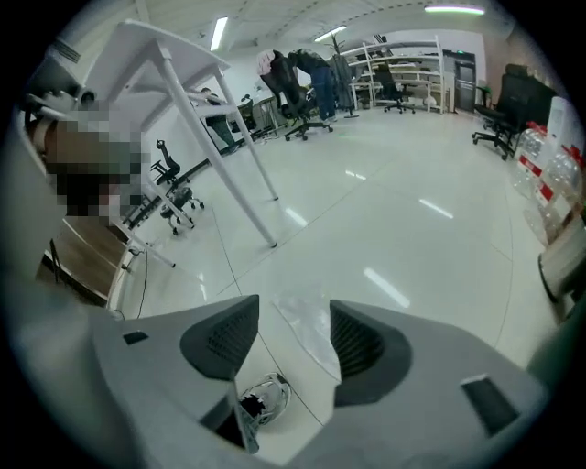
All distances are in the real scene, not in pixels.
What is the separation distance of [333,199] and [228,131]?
3.333 m

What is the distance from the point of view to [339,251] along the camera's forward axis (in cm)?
45.3

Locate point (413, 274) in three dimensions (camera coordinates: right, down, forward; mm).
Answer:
(349, 122, 321)

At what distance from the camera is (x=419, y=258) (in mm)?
339

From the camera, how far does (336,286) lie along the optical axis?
15.00 inches

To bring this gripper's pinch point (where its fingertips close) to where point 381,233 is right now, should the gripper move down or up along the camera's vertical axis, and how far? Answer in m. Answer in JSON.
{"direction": "up", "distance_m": 0.052}

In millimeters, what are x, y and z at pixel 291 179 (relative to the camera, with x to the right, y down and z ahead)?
(-19, -365, 897)

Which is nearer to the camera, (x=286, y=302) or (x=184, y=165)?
(x=286, y=302)

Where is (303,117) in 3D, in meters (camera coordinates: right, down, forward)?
(0.119, -1.503, 1.490)

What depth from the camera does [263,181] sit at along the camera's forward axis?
101.0 cm

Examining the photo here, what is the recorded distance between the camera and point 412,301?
278 mm

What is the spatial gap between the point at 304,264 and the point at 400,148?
1153 millimetres

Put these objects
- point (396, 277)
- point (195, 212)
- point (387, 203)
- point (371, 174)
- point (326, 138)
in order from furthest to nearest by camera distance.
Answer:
1. point (326, 138)
2. point (195, 212)
3. point (371, 174)
4. point (387, 203)
5. point (396, 277)

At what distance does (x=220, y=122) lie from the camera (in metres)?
2.287

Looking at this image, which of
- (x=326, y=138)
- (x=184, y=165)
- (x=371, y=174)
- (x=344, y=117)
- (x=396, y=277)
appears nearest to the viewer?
(x=396, y=277)

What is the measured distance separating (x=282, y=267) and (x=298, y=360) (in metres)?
0.289

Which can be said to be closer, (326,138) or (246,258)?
(246,258)

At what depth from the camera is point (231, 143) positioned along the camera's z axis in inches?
107.14

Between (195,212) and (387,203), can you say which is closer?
(387,203)

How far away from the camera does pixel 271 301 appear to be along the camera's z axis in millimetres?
406

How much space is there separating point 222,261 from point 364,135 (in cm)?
169.7

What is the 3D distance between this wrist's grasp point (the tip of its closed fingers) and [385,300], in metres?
0.348

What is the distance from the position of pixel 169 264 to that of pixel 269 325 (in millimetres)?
760

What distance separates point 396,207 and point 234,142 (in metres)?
3.592

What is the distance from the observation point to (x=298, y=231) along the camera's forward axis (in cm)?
56.8

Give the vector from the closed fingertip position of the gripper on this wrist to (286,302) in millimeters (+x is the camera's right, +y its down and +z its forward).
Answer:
(-18, 159, 285)

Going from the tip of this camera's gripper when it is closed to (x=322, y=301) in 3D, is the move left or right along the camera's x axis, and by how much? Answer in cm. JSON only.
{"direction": "right", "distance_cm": 8.7}
